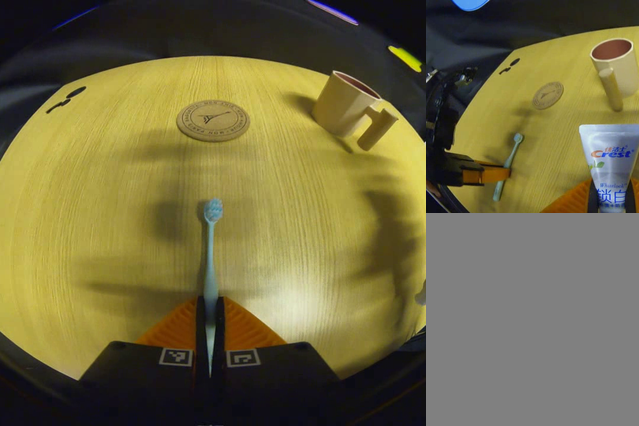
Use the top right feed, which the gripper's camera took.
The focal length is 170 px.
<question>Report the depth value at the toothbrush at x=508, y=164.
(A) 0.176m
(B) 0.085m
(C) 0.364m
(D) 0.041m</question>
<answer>(C)</answer>
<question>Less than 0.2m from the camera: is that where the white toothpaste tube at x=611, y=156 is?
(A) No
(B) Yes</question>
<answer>(B)</answer>
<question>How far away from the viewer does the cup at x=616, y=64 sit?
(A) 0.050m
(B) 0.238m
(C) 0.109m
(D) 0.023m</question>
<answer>(B)</answer>
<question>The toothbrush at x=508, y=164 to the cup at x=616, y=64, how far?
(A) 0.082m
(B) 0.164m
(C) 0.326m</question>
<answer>(C)</answer>
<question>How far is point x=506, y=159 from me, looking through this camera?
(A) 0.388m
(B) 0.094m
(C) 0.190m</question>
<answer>(A)</answer>
